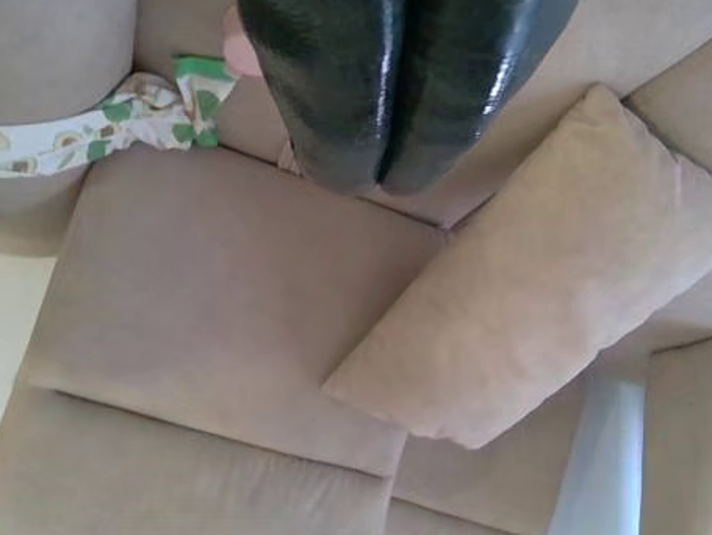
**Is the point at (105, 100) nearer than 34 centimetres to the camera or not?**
no

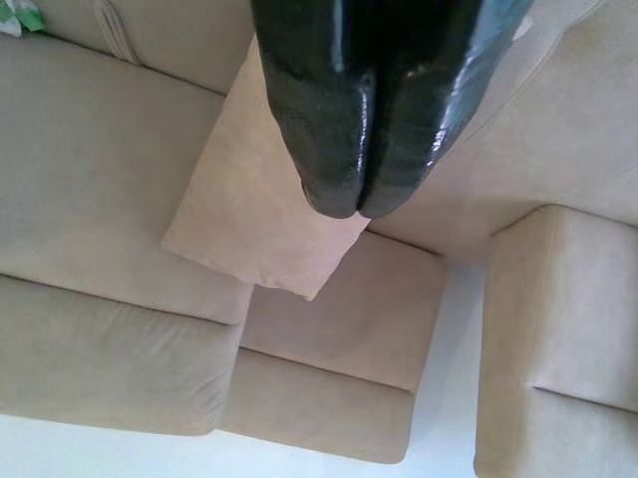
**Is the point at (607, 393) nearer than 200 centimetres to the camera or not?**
yes

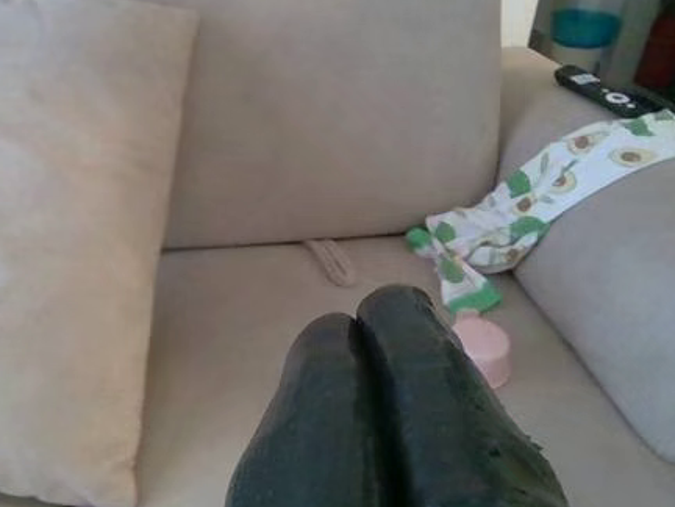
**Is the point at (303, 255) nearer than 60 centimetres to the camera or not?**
no

